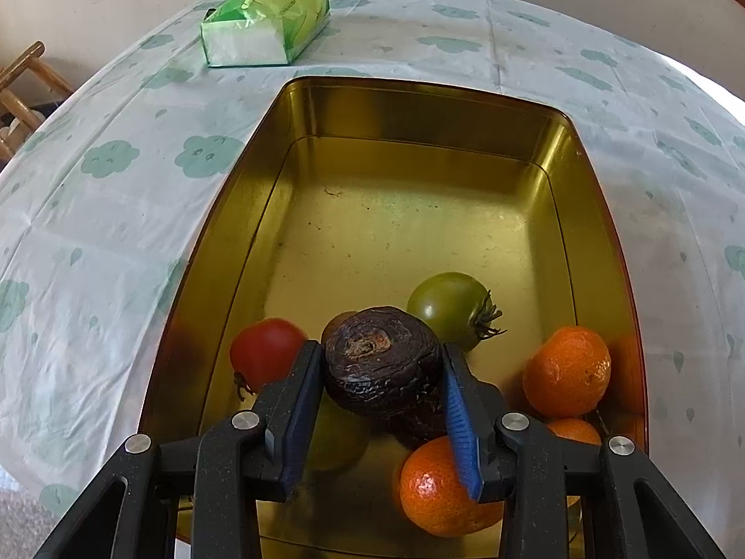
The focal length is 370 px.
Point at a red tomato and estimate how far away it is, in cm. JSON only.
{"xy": [265, 348], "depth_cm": 13.3}
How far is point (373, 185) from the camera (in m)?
0.22
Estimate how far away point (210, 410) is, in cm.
14.0
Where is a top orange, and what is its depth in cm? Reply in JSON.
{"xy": [567, 377], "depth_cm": 12.2}
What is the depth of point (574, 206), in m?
0.18
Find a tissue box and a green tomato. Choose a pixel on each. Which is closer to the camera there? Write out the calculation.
Tissue box: at (265, 25), depth ≈ 27.0 cm
Green tomato: at (451, 302), depth ≈ 14.0 cm
Comparison: 14.0 < 27.0
Closer: green tomato
